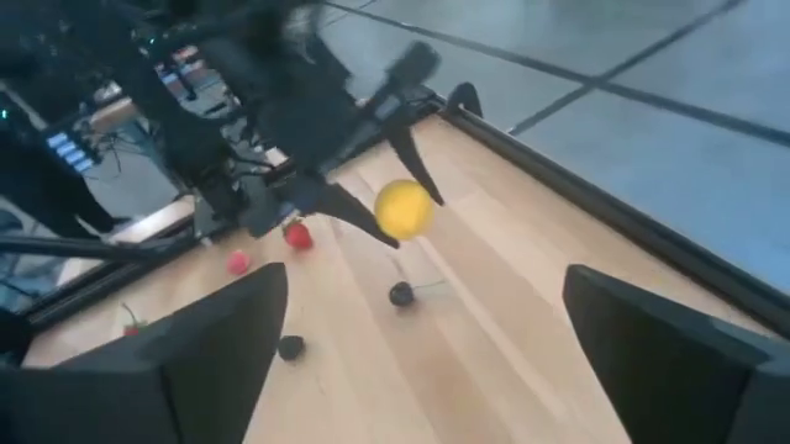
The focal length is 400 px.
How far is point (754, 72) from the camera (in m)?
1.843
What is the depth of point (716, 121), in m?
1.700
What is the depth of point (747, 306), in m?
0.294
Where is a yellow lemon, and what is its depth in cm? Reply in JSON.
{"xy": [404, 205], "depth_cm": 29.0}
